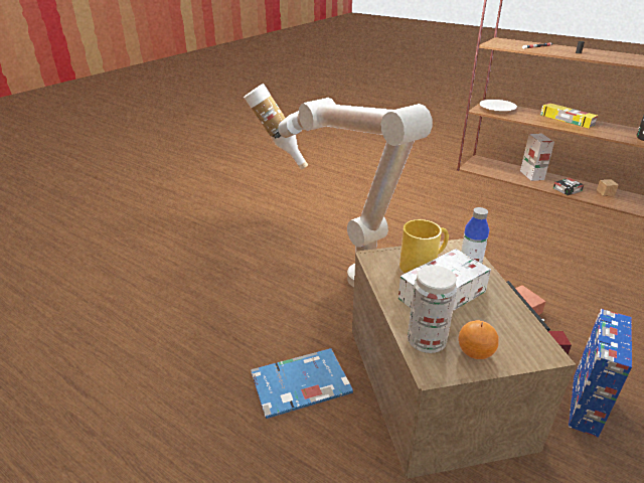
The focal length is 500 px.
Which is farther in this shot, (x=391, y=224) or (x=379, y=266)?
(x=391, y=224)

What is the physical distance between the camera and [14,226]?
178.6cm

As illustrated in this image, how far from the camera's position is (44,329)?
134.1 centimetres

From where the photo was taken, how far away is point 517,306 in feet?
3.378

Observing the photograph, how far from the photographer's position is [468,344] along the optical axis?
34.61 inches

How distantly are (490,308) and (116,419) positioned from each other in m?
0.842

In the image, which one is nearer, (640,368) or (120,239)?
(640,368)

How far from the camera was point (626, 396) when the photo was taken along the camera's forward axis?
3.780ft

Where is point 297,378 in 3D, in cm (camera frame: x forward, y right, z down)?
(118.5, -5.8, 32.6)

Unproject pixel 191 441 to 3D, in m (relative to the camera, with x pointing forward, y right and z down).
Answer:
(1.055, -0.275, 0.422)

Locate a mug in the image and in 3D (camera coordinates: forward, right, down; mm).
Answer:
[421,248], at (1070, 212, 14)

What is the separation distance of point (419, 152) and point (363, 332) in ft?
4.471

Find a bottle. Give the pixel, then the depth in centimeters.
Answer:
[476,235], 107.7 centimeters

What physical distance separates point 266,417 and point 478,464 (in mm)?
453

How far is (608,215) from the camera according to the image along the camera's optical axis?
185.1 cm

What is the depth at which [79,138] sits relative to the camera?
250.3 cm

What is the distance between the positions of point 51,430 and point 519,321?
1010 mm

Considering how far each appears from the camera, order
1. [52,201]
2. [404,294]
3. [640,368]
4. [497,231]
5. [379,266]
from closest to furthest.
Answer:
[404,294]
[379,266]
[640,368]
[497,231]
[52,201]

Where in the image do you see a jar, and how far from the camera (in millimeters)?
(432,308), 855 millimeters

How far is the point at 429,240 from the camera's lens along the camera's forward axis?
1060mm
